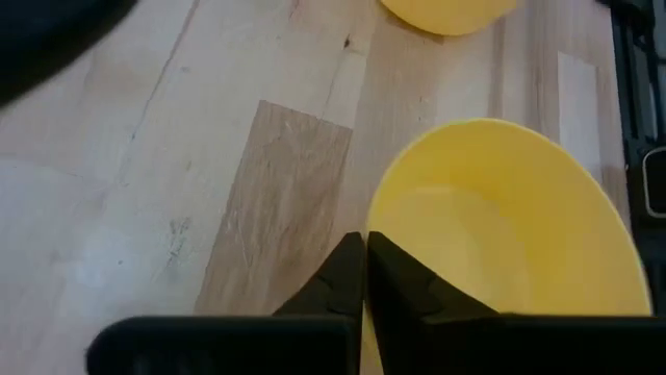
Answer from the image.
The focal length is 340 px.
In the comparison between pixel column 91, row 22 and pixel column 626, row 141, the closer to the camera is pixel column 91, row 22.
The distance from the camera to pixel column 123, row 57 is 14 centimeters.
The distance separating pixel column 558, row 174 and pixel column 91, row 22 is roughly 21 centimeters.
